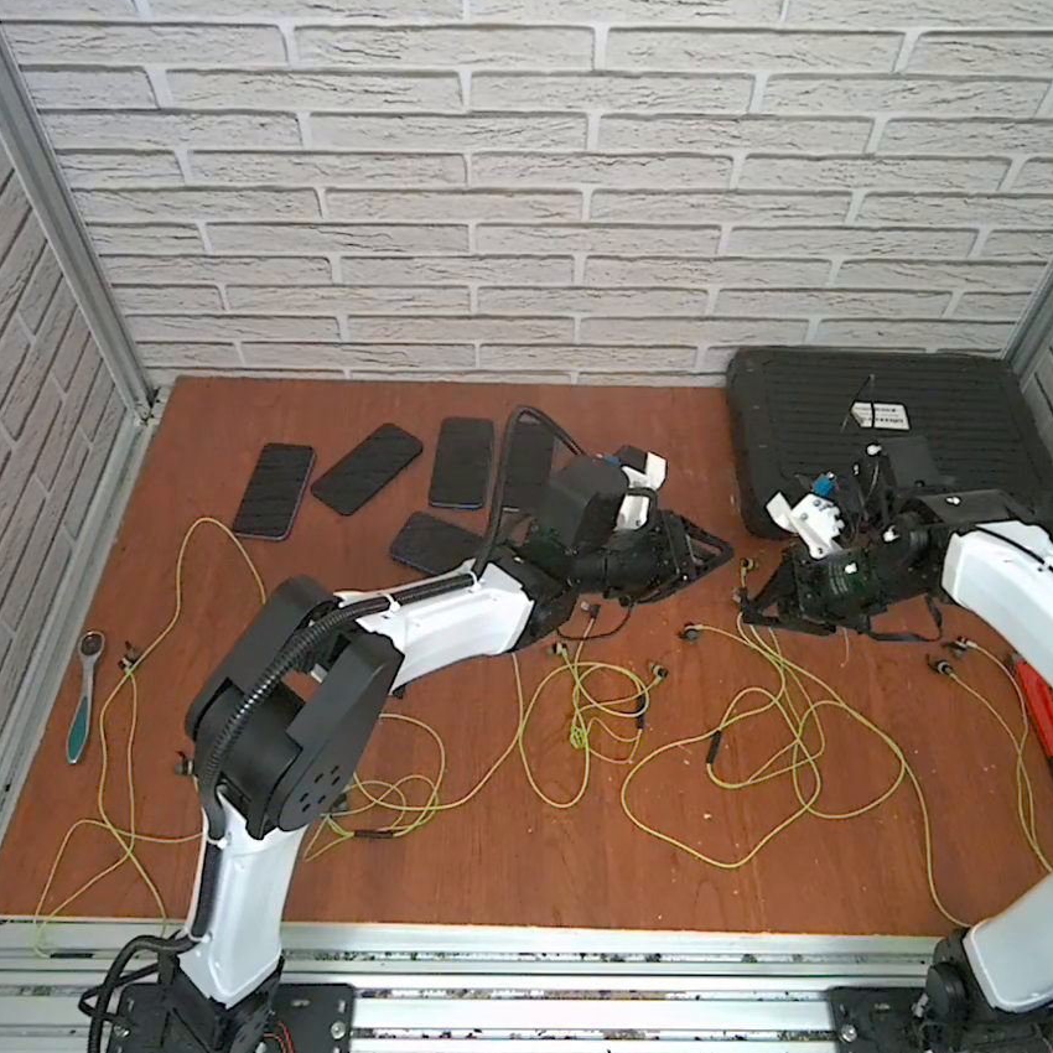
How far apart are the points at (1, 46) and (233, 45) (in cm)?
22.7
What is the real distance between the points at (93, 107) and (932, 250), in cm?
97.6
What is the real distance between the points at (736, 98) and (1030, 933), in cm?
80.1
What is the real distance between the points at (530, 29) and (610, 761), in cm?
73.4
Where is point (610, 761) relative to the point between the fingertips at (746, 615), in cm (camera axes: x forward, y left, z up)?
2.7, 13.0, -15.1
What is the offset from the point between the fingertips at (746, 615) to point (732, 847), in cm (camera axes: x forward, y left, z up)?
-1.4, 1.7, -22.2
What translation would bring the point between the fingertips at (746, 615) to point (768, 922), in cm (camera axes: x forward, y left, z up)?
-5.3, -0.8, -27.4
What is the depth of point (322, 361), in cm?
122.7
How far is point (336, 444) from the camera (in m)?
1.181
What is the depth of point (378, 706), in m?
0.531
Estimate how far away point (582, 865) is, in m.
0.847
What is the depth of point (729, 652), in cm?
98.8
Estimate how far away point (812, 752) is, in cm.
91.4
